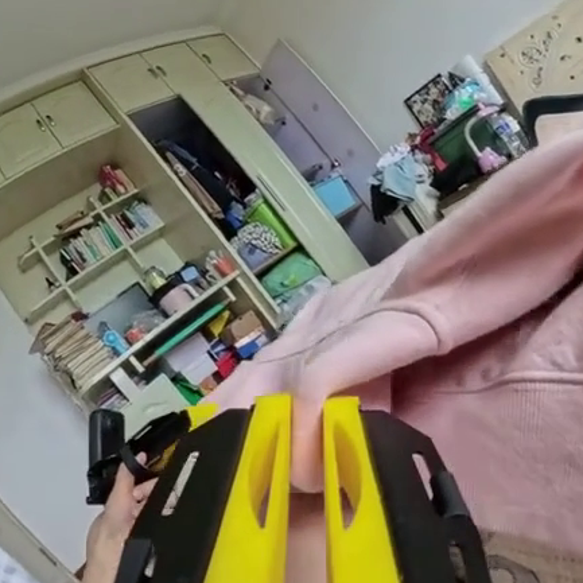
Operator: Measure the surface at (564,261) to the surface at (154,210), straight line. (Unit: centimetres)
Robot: approx. 302.6 cm
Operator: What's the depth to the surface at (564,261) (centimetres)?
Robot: approx. 15.7 cm
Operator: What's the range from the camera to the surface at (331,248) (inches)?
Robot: approx. 110.4 in
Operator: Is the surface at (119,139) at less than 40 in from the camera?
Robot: no
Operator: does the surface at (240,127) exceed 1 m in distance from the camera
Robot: yes
